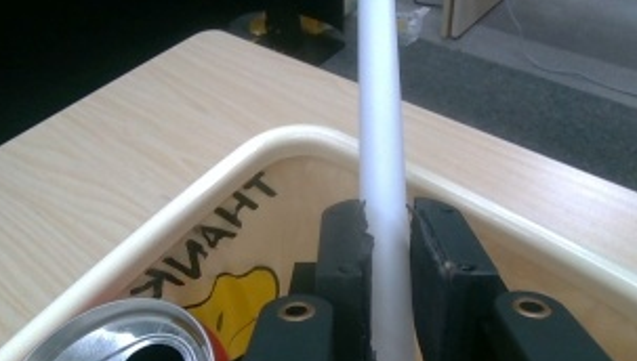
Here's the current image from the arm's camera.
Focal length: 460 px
Q1. How far from the tube at (381,110) is the opened can at (97,347), in inches? Digits only.
A1. 3.8

Q2. Range to the opened can at (97,347), in inches? Digits only.
A2. 4.7

Q3. which one is more distant the tube at (381,110) or the spot at pixel (404,275)
A3. tube at (381,110)

Q4. How far into the scene is the spot at pixel (316,208), counting from the camera, in inches? Digits only.
A4. 7.7

Q5. For this image, determine the depth of the spot at pixel (230,313). In inches, please. Digits only.
A5. 7.5

Q6. What is the distance between the camera and the spot at pixel (192,85), in inches? Digits only.
A6. 18.6

Q7. Is the spot at pixel (417,147) or is the spot at pixel (406,43) the farther one from the camera?
A7. spot at pixel (406,43)

